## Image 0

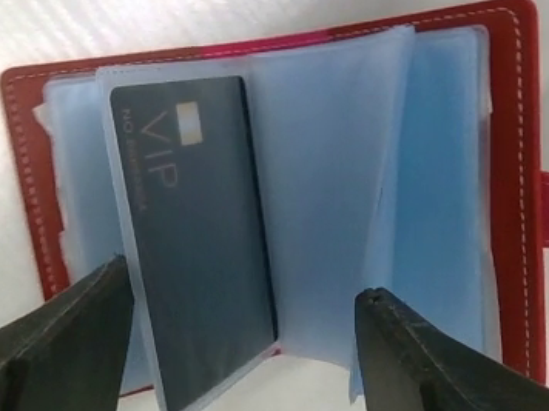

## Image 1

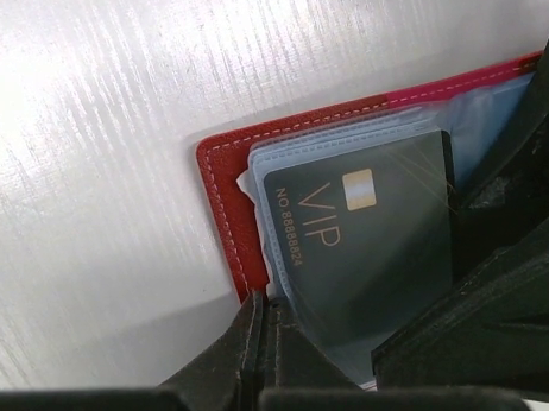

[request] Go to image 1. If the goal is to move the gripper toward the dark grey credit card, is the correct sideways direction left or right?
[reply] right
